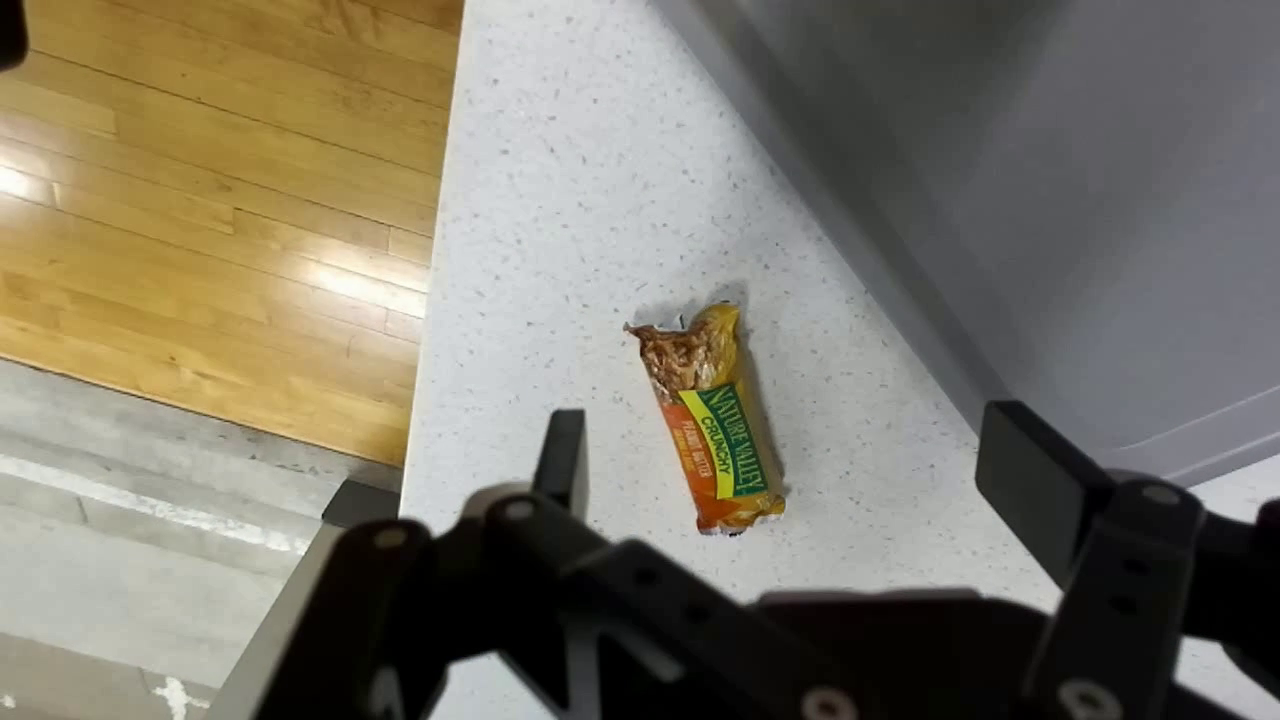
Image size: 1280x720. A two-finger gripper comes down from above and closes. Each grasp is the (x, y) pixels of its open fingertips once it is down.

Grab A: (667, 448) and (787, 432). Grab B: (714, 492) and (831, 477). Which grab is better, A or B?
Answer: A

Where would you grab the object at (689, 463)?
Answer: [[656, 426], [781, 403]]

